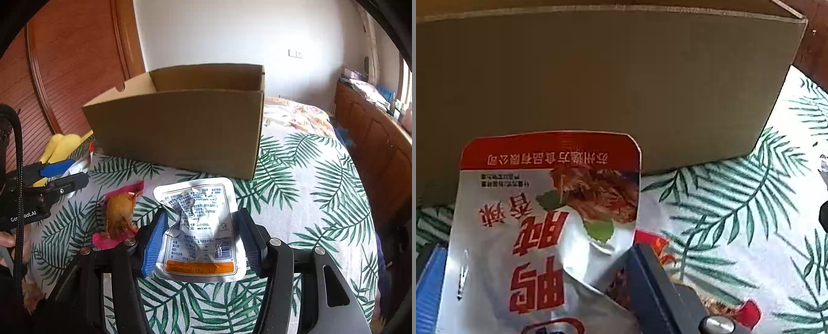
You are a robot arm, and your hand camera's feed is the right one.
As far as I can tell, the box at pixel (543, 91) is 17.9 cm from the camera.
As the crow flies, the red pouch at pixel (549, 256) to the box at pixel (543, 91) is 9.8 cm.
Subtracting the depth of the point at (417, 303) from that of the point at (807, 88) gives 35.6 cm.
The distance of the point at (439, 64) from the point at (553, 316) is about 11.5 cm.
As far as I can tell, the point at (553, 316) is 9.9 cm from the camera.
Of the red pouch at pixel (549, 256) and the point at (439, 64), the one with the larger depth is the point at (439, 64).
